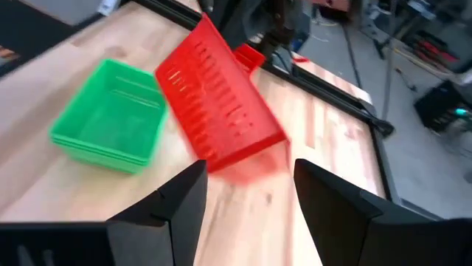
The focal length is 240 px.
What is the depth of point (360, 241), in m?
0.062
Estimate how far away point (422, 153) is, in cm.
251.9
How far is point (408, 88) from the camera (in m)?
3.526
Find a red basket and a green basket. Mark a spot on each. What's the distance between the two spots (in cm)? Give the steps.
Red basket: pixel (230, 125), depth ≈ 14.8 cm
Green basket: pixel (108, 125), depth ≈ 36.7 cm
Offset in the image plane ≈ 19.1 cm
Depth offset = 36.7 − 14.8 = 21.9 cm
Straight-line distance = √(offset in the image plane² + depth offset²) = √(19.1² + 21.9²) = 29.1 cm
